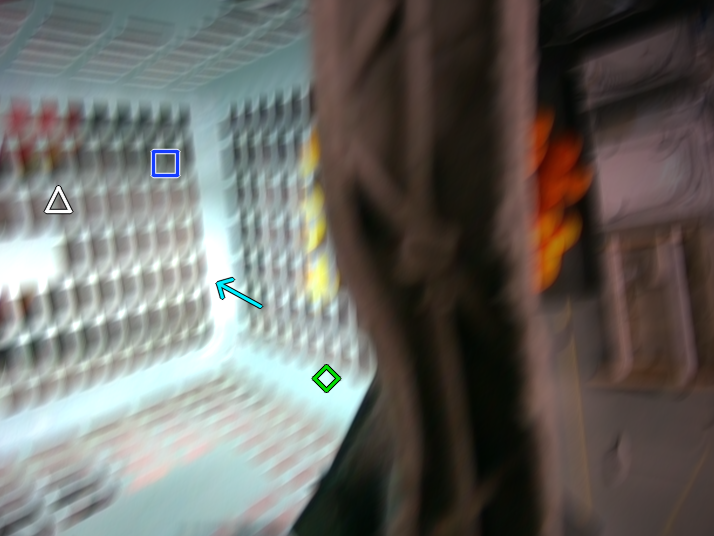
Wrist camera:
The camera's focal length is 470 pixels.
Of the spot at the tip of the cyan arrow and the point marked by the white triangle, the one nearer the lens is the point marked by the white triangle.
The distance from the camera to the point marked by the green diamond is 318 millimetres.
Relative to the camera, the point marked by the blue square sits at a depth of 328 millimetres.
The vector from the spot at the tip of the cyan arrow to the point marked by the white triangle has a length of 115 millimetres.
